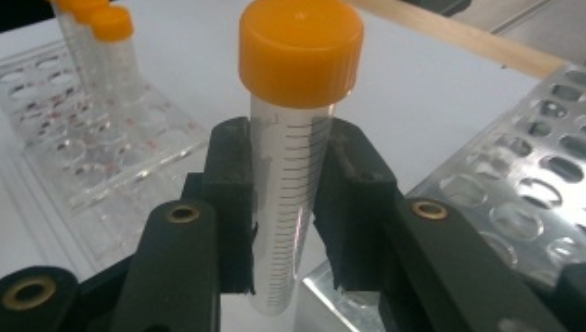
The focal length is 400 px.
Query: distance camera the point at (553, 268)
(Unit: inches)
Result: 6.4
Query: How far off is the point at (336, 255) from whoever took this picture, in inches?
Result: 3.4
Query: depth of the point at (32, 121)
(Unit: inches)
Result: 8.5
Query: So how far away from us is the point at (303, 184) in this picture, in inches?
Result: 3.4
Query: Is the gap between the camera and the point at (388, 88) smaller than 30 in? Answer yes or no.
Result: yes
Query: The point at (240, 143) closer than the point at (156, 154)? Answer yes or no.
Result: yes
Query: how far apart the point at (388, 88) and the point at (553, 268)
(Unit: inches)
Result: 9.4
